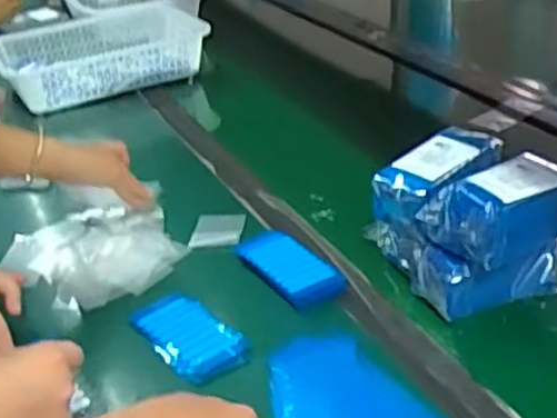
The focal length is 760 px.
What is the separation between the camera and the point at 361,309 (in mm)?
719

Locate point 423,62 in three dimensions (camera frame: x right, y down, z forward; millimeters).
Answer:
(270, -273, 1429)

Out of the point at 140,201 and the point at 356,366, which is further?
the point at 140,201

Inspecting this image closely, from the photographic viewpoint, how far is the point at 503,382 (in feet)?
2.369

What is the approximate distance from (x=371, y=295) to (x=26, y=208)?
516 millimetres

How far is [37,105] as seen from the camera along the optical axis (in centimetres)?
124.8

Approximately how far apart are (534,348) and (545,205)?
13.7 centimetres

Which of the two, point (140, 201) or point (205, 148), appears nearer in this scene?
point (140, 201)

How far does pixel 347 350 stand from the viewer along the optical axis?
65.3cm

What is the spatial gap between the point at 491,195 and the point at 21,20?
1511mm

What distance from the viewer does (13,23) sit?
1828 millimetres

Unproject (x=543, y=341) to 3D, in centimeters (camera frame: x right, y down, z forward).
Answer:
(24.6, 12.4, 71.2)

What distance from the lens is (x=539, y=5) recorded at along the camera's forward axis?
5.637 ft

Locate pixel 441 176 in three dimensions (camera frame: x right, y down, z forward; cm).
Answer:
(14.9, -3.0, 69.9)

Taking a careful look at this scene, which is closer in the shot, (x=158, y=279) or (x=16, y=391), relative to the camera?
(x=16, y=391)

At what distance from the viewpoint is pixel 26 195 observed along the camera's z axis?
1020 mm

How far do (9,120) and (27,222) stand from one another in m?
0.283

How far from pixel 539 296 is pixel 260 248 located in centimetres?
28.1

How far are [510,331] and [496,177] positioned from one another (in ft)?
0.499

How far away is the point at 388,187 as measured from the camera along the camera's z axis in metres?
0.702

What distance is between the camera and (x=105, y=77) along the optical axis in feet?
4.319

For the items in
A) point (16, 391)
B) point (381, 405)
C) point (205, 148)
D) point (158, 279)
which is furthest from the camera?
point (205, 148)

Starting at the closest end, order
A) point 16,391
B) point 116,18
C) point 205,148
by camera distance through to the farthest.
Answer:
point 16,391 → point 205,148 → point 116,18
